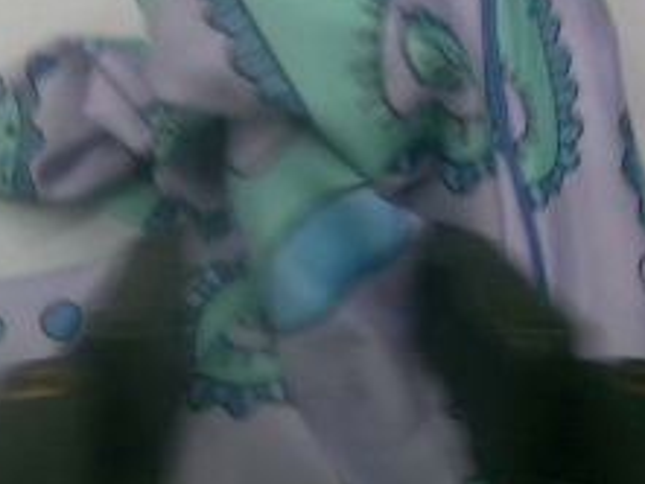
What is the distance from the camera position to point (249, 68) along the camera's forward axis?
4.24 inches

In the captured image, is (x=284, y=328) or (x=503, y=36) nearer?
(x=284, y=328)

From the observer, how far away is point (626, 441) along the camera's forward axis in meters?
0.069

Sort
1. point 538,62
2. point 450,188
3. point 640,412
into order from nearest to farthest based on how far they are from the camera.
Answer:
point 640,412 < point 450,188 < point 538,62

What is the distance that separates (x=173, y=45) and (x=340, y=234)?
0.150 feet

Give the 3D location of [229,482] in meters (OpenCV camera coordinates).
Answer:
(-0.017, 0.044, 0.114)

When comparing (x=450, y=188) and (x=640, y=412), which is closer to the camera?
(x=640, y=412)

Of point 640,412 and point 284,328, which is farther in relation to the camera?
point 284,328

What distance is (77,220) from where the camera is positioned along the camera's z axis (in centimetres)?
14.1

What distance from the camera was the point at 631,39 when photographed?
0.792ft

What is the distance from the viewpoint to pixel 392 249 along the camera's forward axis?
0.110 metres

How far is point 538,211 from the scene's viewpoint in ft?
0.522

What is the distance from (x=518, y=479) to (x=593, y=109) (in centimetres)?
12.2

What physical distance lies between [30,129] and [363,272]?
0.082m

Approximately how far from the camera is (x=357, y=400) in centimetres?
10.6

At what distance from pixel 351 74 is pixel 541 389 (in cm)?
6.1

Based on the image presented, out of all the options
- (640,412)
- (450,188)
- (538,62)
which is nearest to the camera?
(640,412)

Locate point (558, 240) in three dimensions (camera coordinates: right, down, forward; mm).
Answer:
(56, 0, 159)

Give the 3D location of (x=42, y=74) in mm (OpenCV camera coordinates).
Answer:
(-63, -38, 134)

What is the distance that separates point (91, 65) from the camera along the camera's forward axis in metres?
0.130

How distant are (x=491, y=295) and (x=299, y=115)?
1.80 inches

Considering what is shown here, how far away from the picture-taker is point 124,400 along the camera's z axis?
3.04 inches
